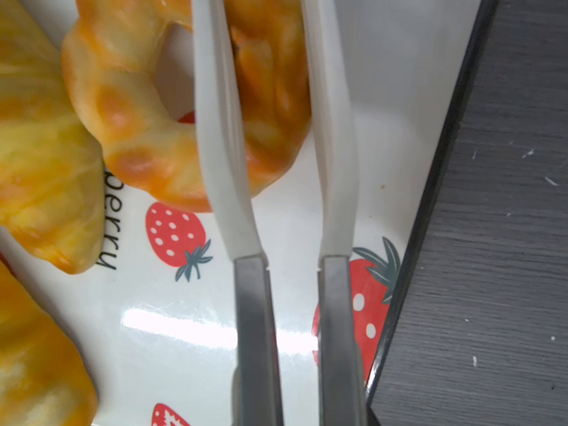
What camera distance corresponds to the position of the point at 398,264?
0.511ft

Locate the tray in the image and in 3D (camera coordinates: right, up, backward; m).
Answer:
(188, 324), at (-0.055, -0.061, -0.187)

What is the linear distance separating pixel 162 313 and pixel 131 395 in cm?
5.7

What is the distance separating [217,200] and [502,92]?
0.151 metres

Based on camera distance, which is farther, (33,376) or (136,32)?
(33,376)

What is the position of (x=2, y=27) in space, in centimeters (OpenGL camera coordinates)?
(-11.8, 7.3, -15.0)

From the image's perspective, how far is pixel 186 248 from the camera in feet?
0.592

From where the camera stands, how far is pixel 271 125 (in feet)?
0.392

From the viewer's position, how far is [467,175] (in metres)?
0.157

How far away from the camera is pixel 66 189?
15.7cm

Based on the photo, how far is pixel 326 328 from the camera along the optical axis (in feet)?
0.231

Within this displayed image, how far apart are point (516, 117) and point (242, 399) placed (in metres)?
0.168

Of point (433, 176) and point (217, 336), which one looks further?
point (217, 336)

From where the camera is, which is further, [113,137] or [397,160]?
[397,160]

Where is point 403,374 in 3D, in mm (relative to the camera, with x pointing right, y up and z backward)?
(70, -89, -177)

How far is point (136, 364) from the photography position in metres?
0.195

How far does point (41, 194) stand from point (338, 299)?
0.146 m

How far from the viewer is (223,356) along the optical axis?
186 millimetres
